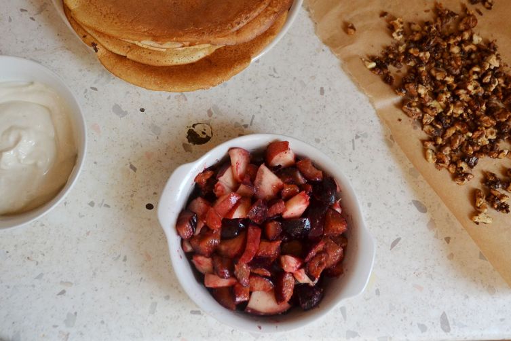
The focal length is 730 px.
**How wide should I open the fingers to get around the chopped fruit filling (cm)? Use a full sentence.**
The breadth of the chopped fruit filling is about 12.9 cm.

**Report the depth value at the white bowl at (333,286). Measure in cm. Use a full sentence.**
The camera is separated from the white bowl at (333,286) by 57.1 cm.

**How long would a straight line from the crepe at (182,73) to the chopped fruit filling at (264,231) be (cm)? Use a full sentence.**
A straight line from the crepe at (182,73) to the chopped fruit filling at (264,231) would be 14.0 cm long.

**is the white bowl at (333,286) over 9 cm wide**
yes

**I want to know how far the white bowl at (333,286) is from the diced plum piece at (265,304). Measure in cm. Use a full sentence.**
In the real scene, the white bowl at (333,286) and the diced plum piece at (265,304) are separated by 5.5 cm, point to point.

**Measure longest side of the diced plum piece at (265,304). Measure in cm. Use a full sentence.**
End to end, the diced plum piece at (265,304) spans about 3.3 cm.

